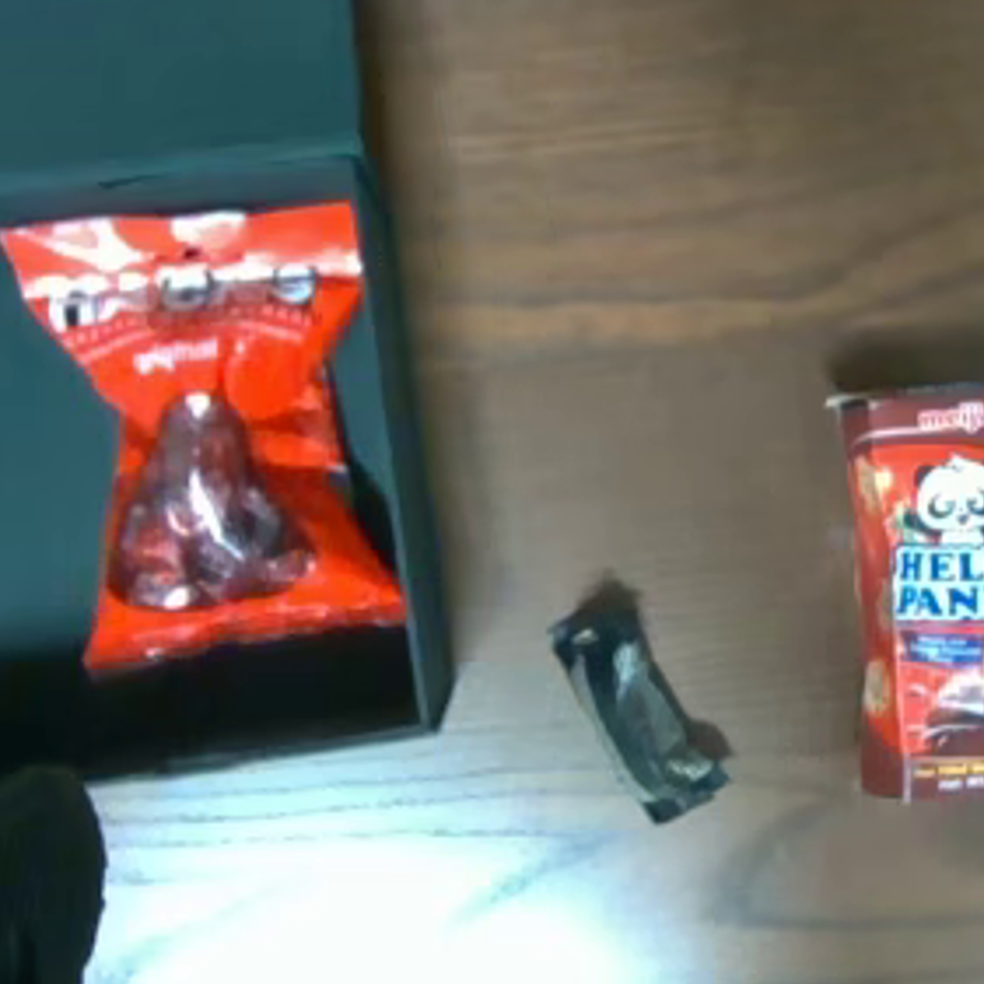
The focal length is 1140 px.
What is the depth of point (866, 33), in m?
0.448
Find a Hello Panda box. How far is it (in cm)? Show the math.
Position in the image: (957, 733)
Edge pixels: (930, 390), (963, 792)
Apparent size = √((963 - 930)² + (792 - 390)²) = 403 px
Physical size ≈ 13.9 cm
Depth = focal length × physical size / apparent size = 1140 × 13.9 / 403 = 39.3 cm
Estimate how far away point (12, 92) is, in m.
0.349
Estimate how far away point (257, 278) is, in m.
0.370
